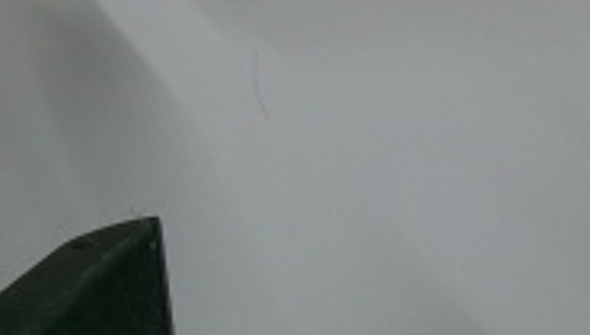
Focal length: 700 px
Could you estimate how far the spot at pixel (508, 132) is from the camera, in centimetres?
19.6 cm.
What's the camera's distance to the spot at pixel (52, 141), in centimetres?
22.5 cm.
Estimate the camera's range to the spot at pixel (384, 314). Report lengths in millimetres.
167 mm.
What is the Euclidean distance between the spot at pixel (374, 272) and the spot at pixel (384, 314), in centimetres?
1.2 cm.
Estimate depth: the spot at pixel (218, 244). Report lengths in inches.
7.5 in.
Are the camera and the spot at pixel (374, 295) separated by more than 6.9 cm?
Yes.
